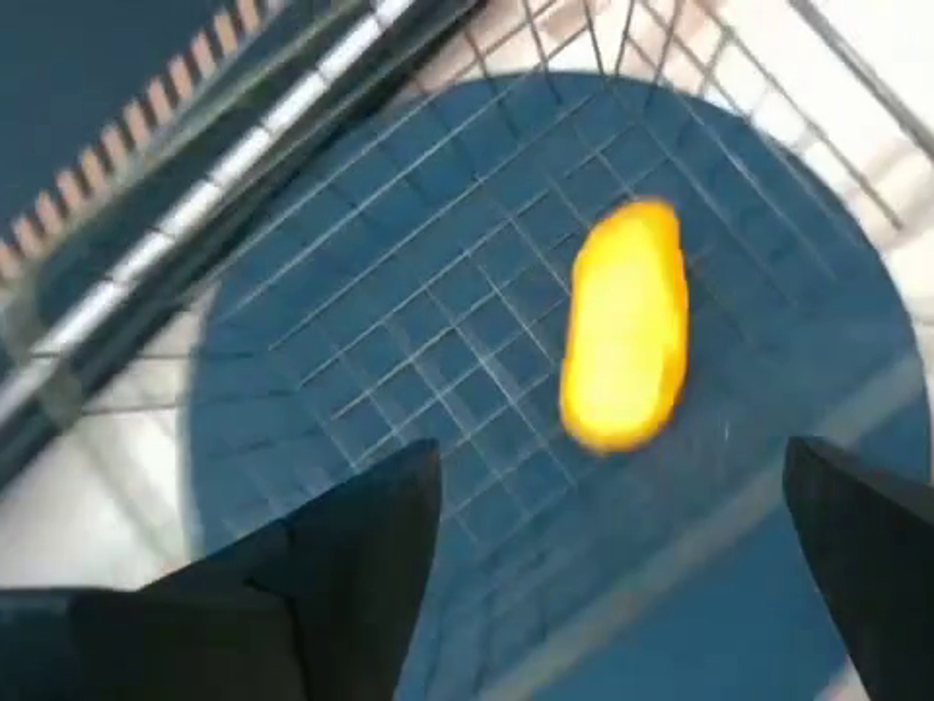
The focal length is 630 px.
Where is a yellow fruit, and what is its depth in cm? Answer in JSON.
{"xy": [629, 351], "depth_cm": 28.4}
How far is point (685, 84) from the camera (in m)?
0.344
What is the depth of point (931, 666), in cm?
7.0
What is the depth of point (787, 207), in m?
0.334
